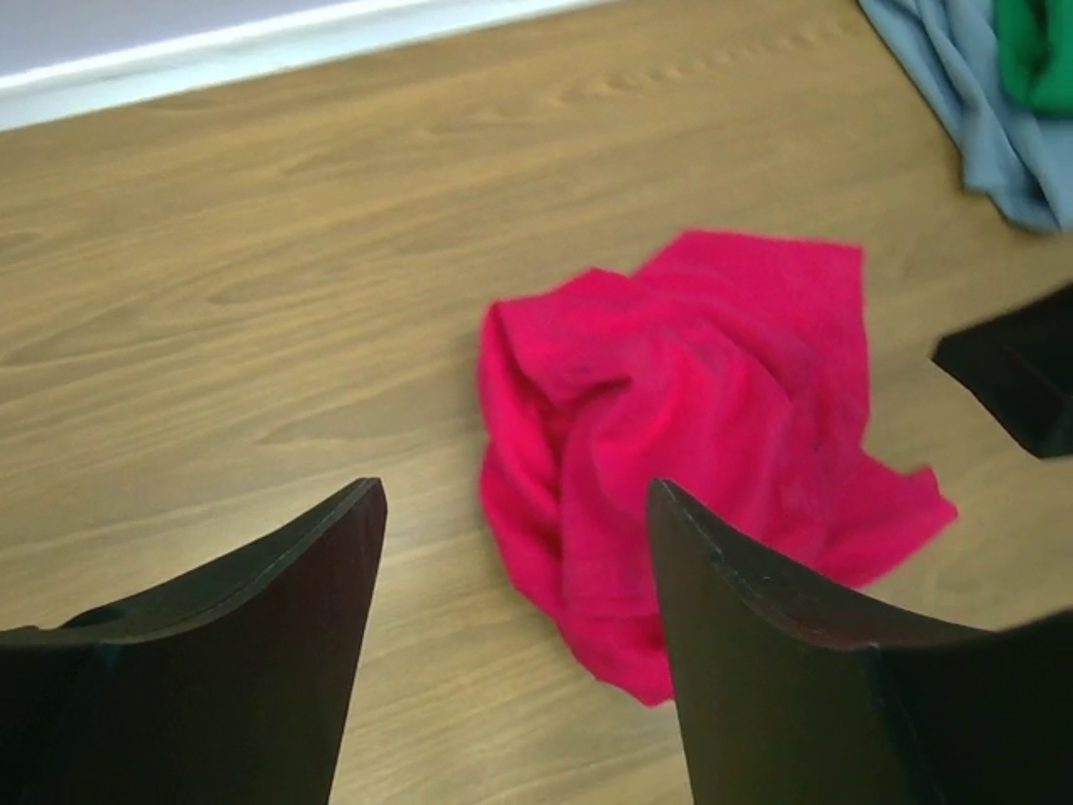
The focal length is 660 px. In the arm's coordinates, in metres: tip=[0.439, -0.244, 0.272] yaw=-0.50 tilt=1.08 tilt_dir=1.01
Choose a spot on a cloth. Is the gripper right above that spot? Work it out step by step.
Cloth: pixel (710, 369)
Where the gripper would land: (484, 524)
Offset right in the image ≈ 0.110 m
Offset up in the image ≈ 0.075 m
Image right, in the arm's axes = (cos(yaw), sin(yaw)) = (cos(-0.50), sin(-0.50)) = (0.878, -0.479)
Image up, in the arm's axes = (-sin(yaw), cos(yaw)) = (0.479, 0.878)
Move = offset right × image right + offset up × image up = 0.110 × (0.878, -0.479) + 0.075 × (0.479, 0.878) = (0.133, 0.013) m
Goal = tip + move = (0.439, -0.244) + (0.133, 0.013) = (0.572, -0.231) m
Distance to move = √(0.133² + 0.013²) = 0.134 m
Lined up (within 0.02 m)? 0.134 ≥ 0.02, so no
